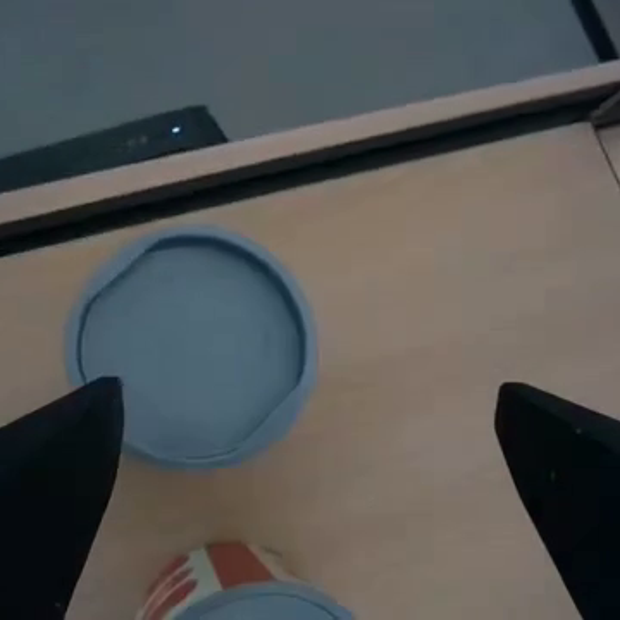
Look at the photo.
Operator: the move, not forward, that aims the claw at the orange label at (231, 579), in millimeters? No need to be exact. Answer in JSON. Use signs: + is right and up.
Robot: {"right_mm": -21, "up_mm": -58}
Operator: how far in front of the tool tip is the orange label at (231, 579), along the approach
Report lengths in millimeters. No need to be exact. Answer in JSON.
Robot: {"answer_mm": 16}
